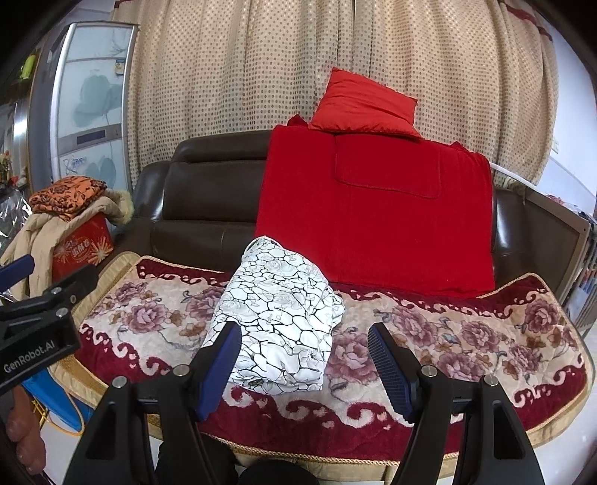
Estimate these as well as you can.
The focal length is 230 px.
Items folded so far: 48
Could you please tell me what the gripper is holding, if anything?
Nothing, it is empty.
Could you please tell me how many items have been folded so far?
So far, 48 items have been folded.
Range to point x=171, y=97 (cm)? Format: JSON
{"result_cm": 76.8}
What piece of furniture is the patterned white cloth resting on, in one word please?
Sofa
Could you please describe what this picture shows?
A black gripper is in front of a dark sofa with a floral cover on its seat, a white cloth with black lines lying on it, and a red cover and red cushion on the backrest, with patterned curtains behind.
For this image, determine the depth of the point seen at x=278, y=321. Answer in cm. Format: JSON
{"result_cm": 38.8}
